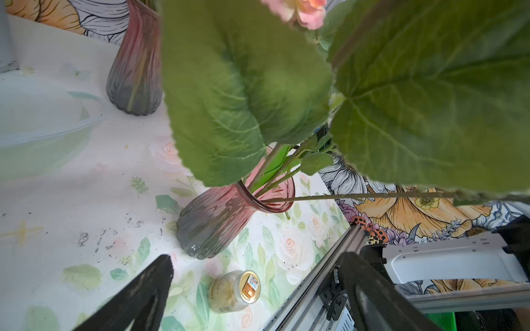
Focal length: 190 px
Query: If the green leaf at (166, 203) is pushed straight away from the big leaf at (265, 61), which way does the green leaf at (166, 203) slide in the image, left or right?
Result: left
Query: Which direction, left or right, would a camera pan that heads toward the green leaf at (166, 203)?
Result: left
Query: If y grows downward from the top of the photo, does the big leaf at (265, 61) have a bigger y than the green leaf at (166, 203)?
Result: no
